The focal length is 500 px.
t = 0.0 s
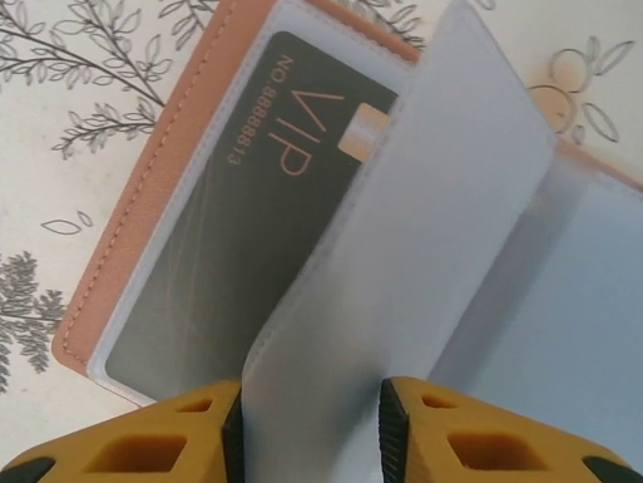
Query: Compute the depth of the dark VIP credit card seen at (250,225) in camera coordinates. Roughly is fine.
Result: From the lens, the dark VIP credit card seen at (250,225) is about 4 inches away.
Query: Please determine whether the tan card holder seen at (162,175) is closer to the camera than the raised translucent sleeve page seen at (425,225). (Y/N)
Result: N.
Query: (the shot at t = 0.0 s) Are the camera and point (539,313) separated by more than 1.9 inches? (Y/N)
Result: Y.
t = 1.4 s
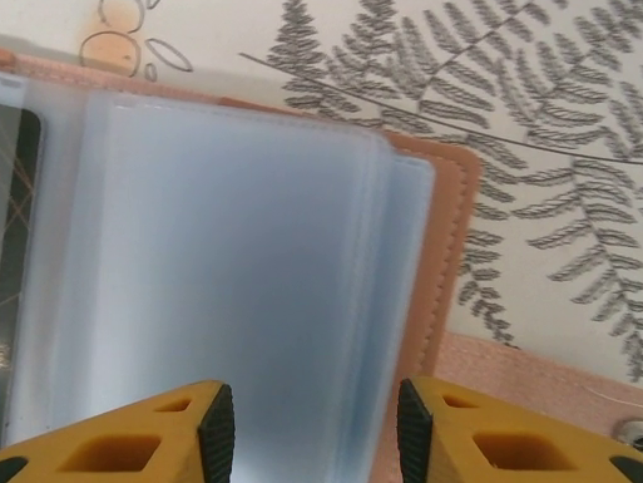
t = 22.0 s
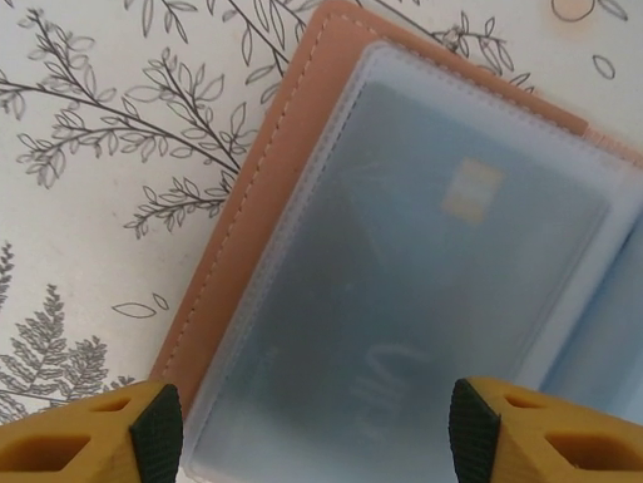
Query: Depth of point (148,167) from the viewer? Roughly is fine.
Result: From the lens, point (148,167) is about 4 inches away.
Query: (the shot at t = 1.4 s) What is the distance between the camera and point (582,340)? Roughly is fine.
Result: Relative to the camera, point (582,340) sits at a depth of 5 inches.
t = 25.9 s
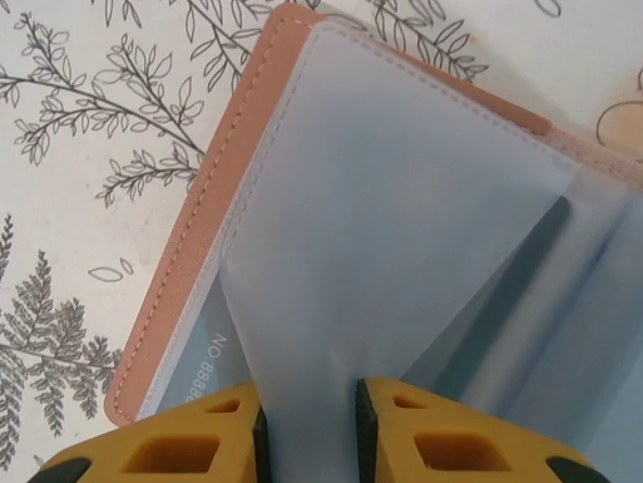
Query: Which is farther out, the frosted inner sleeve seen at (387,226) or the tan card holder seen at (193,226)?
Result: Seen from the camera, of the frosted inner sleeve seen at (387,226) and the tan card holder seen at (193,226) the further one is the tan card holder.
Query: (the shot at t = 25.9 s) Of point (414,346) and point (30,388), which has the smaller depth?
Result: Of the two, point (414,346) and point (30,388), the one nearest the camera is point (414,346).
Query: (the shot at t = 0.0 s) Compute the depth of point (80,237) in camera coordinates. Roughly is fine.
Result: The image puts point (80,237) at a depth of 5 inches.
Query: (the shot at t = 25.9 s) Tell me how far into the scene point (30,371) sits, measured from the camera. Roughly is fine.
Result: Point (30,371) has a depth from the camera of 5 inches.
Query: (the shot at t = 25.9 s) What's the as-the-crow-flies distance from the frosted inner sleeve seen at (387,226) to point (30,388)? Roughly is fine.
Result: The frosted inner sleeve seen at (387,226) and point (30,388) are 4 inches apart.
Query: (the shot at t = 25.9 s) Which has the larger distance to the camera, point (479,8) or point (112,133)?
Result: Of point (479,8) and point (112,133), the camera is farther from point (112,133).
